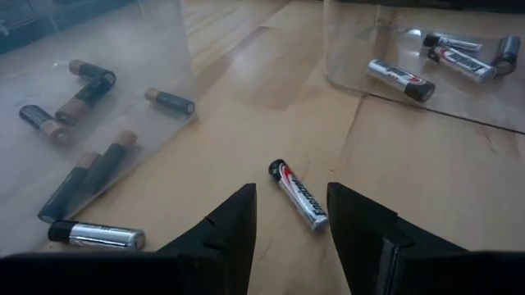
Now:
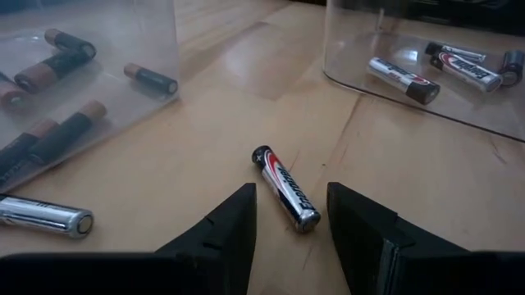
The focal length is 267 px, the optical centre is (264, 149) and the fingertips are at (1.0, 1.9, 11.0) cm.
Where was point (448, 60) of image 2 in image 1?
[444, 54]
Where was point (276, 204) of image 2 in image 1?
[293, 211]
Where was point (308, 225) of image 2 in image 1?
[320, 229]
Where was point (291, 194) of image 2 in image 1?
[305, 202]
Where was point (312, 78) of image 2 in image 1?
[316, 82]
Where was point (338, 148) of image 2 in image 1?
[344, 154]
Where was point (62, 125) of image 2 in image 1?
[104, 156]
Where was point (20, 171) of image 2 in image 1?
[77, 200]
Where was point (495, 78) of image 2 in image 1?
[489, 70]
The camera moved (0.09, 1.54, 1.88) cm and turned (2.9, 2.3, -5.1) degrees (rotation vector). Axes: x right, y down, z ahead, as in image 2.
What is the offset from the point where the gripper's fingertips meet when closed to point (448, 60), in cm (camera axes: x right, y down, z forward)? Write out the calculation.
In image 1: (444, 54)
Lens distortion: small
Corrected for the turn = (444, 54) rotated by (-2.9, -2.3, 5.1) degrees = (433, 86)
Disparity in y = 86 − 60 = 26 px
Pixels from centre = 86 − 149 = -63 px
Depth = (focal length × move down − pixels from centre × move ahead) ÷ disparity = (267 × 1.54 − (-63) × 1.88) ÷ 26 = (411.18 − (-118.44)) ÷ 26 = 529.62 ÷ 26 = 20.4 cm
Right of the camera ≈ 14.3 cm
Down from the camera ≈ -6.9 cm
From the fingertips = (right, down, depth) − fingertips = (14.3, -6.9, 20.4) − (1.0, 1.9, 11.0) = (13.3, -8.8, 9.4) cm
Would the fingertips close on that exact spot? no
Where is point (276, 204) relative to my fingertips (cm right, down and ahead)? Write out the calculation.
In image 1: (293, 211)
Lens distortion: small
Corrected for the turn = (293, 211) rotated by (-2.9, -2.3, 5.1) degrees = (276, 227)
Disparity in y = 227 − 204 = 23 px
Pixels from centre = 227 − 149 = 78 px
Depth = (focal length × move down − pixels from centre × move ahead) ÷ disparity = (267 × 1.54 − 78 × 1.88) ÷ 23 = (411.18 − 146.64) ÷ 23 = 264.54 ÷ 23 = 11.5 cm
Right of the camera = (x − centre x) × depth ÷ focal length = (276 − 264) × 11.5 ÷ 267 = 0.5 cm
Down from the camera = (y − centre y) × depth ÷ focal length = (204 − 149) × 11.5 ÷ 267 = 2.4 cm
From the fingertips = (right, down, depth) − fingertips = (0.5, 2.4, 11.5) − (1.0, 1.9, 11.0) = (-0.5, 0.5, 0.5) cm
Would the fingertips close on that exact spot? yes
